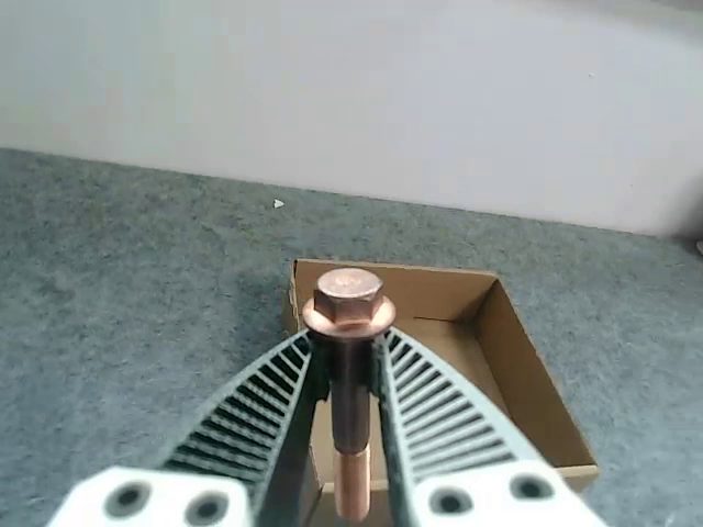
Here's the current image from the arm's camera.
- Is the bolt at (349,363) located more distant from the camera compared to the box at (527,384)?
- No
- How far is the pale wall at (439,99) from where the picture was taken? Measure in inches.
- Approx. 17.6 in
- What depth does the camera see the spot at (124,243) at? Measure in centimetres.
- Approx. 37.2 cm
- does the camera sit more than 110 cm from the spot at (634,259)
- No
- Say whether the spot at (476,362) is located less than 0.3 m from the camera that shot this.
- No
